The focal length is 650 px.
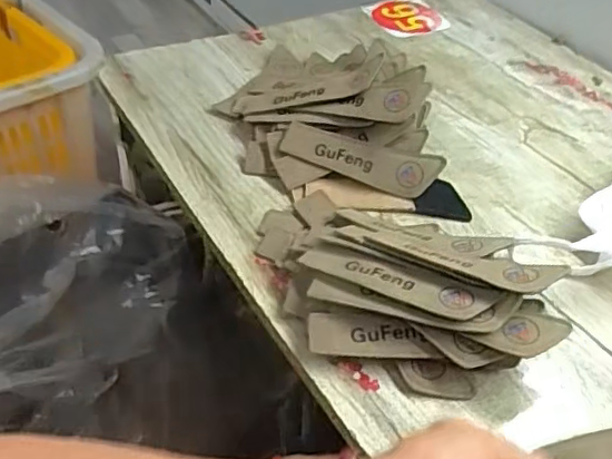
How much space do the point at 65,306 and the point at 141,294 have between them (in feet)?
0.327

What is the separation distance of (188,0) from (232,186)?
2.170 metres

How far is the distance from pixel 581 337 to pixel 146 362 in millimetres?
503

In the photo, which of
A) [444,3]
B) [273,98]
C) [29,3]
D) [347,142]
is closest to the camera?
[347,142]

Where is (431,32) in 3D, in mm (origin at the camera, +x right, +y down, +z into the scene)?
(181, -284, 929)

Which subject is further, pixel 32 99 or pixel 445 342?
pixel 32 99

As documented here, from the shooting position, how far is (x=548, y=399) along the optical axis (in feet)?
1.552

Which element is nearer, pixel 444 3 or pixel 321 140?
pixel 321 140

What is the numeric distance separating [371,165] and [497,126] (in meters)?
0.212

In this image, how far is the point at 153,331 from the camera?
85.6 cm

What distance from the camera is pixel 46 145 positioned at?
3.761ft

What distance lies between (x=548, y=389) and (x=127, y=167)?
1.001 metres

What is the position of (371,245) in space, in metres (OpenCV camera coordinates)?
(0.053, 0.013, 0.524)

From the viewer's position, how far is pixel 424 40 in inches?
35.85

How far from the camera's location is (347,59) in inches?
31.28

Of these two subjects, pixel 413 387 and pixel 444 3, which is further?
pixel 444 3

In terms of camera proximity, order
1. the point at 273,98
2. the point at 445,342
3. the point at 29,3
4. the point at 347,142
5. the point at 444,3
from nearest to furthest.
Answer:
the point at 445,342 → the point at 347,142 → the point at 273,98 → the point at 444,3 → the point at 29,3

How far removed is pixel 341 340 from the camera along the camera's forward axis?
0.485 m

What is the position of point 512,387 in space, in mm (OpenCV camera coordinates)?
(153, 117, 478)

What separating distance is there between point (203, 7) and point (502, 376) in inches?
93.45

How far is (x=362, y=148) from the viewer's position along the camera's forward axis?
2.087 feet

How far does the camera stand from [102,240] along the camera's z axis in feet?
3.046

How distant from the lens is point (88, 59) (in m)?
1.145
